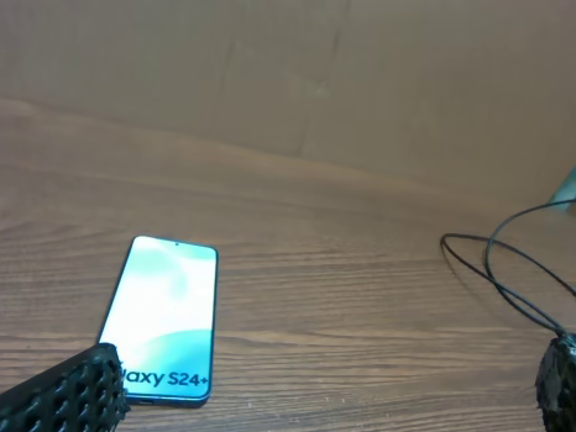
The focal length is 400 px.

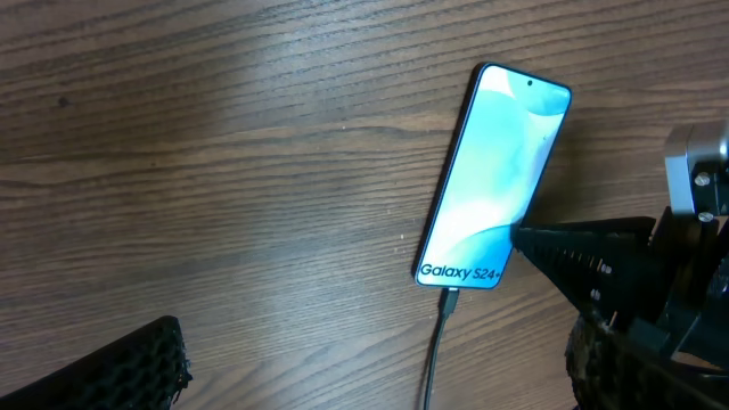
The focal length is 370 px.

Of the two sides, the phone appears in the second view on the right.
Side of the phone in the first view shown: left.
